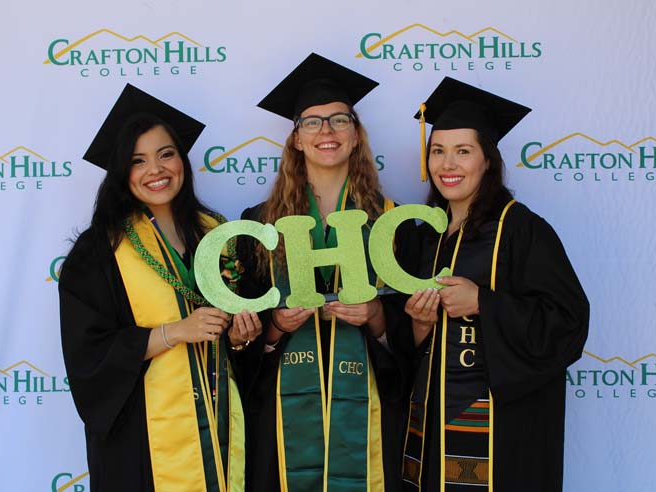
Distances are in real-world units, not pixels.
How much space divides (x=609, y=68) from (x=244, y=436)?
91.6 inches

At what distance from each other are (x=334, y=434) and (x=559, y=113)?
1833mm

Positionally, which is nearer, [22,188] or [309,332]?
[309,332]

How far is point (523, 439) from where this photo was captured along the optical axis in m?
2.59

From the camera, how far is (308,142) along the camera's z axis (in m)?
2.87

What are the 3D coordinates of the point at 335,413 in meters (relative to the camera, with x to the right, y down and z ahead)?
(0.03, 0.62, 2.71)

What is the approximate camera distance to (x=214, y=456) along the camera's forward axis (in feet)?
8.86

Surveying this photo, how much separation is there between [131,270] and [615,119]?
228cm

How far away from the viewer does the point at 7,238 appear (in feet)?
11.3

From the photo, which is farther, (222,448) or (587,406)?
(587,406)

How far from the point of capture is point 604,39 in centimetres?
343

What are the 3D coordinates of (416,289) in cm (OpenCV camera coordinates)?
(30, 15, 251)

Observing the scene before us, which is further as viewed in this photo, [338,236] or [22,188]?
[22,188]

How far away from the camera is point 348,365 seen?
8.95ft

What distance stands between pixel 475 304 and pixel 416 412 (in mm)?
533

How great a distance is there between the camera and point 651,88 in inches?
134

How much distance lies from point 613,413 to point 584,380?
0.20 m

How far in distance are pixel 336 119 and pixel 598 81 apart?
4.48 ft

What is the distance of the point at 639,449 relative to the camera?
11.2 ft

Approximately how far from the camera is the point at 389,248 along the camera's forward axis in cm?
255

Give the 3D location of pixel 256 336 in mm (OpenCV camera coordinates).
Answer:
(-264, 334, 2703)
